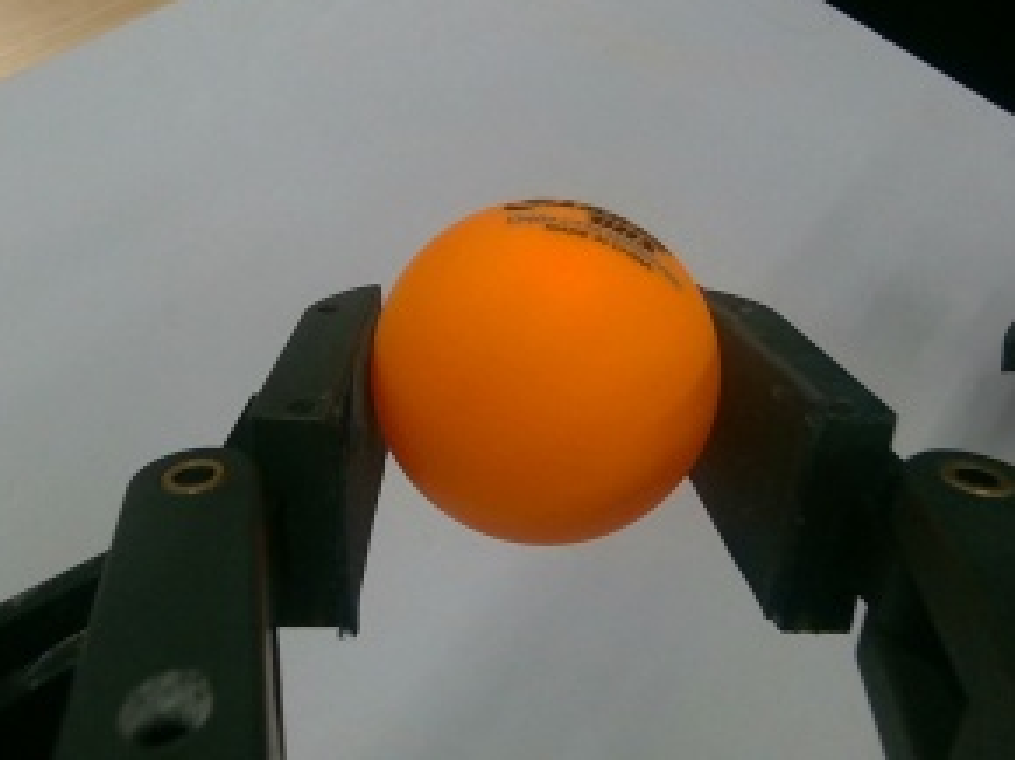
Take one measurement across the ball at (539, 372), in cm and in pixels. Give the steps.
Actual span ≈ 4.0 cm
Edge pixels: (372, 372), (719, 372)
Span in pixels = 719 - 372 = 347 px
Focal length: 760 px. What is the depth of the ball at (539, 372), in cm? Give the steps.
Depth = focal length * actual span / span in pixels = 760 * 4.0 / 347 = 8.8 cm
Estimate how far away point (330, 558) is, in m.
0.078
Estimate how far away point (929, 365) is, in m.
0.318
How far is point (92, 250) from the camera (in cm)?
27.5
